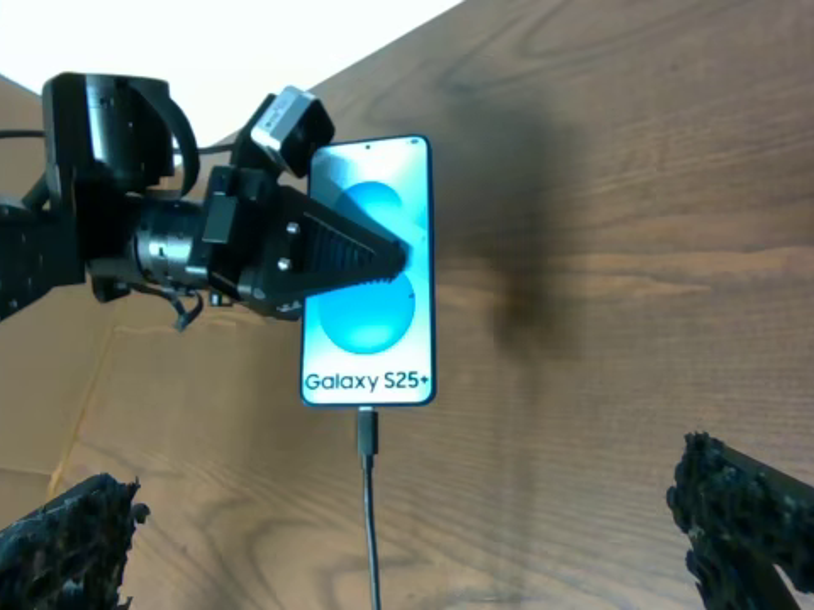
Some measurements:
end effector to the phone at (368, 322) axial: 19 cm
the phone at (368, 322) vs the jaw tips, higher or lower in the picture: higher
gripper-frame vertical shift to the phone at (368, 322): 6 cm down
